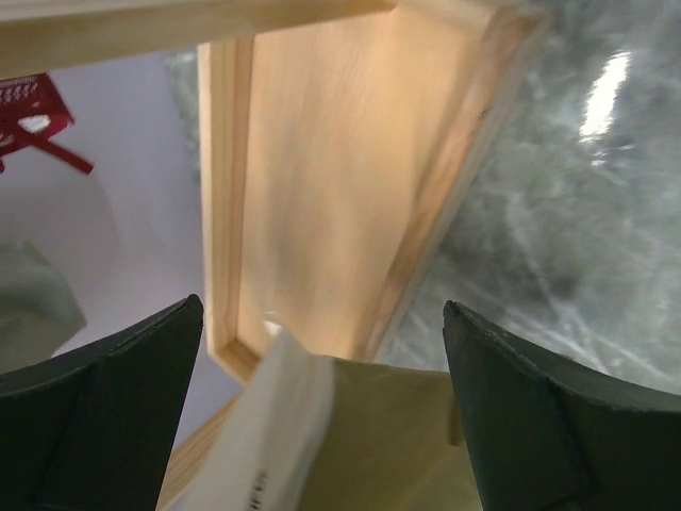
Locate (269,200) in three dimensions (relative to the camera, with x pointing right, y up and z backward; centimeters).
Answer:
(-7.4, 6.2, -44.7)

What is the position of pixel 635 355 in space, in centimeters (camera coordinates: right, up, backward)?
(20.7, -6.7, -28.7)

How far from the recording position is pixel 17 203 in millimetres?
405

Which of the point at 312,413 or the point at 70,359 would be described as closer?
the point at 70,359

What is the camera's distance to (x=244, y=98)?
386 millimetres

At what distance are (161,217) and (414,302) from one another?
34.0 cm

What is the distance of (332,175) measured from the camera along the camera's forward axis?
1.229 ft

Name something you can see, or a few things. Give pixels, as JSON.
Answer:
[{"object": "tan underwear", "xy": [426, 426]}]

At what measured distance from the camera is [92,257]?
0.48m

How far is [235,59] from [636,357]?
1.265ft

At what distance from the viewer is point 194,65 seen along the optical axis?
0.43 m

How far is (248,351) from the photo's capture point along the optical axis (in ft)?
2.15

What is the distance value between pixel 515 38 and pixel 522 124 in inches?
2.94

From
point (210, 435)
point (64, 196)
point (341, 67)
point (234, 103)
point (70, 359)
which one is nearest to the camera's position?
point (70, 359)

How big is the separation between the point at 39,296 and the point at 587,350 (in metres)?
0.49

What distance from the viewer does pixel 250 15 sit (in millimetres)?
187

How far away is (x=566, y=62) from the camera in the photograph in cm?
23.1
